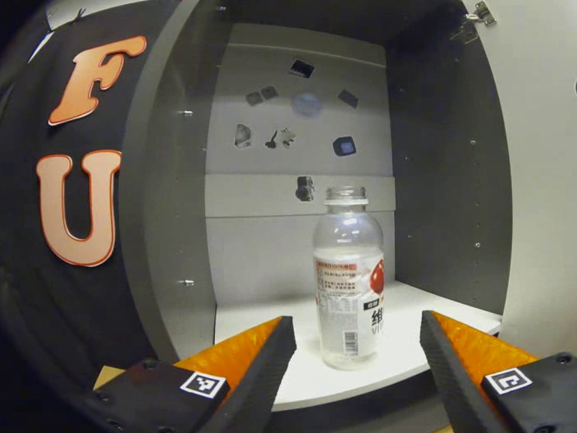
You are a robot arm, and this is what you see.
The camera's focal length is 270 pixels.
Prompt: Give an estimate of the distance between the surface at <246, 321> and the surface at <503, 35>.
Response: approximately 57.9 cm

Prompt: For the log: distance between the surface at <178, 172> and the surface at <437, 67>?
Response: approximately 41.6 cm

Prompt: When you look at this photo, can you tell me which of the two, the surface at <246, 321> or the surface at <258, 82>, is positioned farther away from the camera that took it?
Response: the surface at <258, 82>

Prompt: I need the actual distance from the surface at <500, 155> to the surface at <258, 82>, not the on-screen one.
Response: approximately 42.2 cm

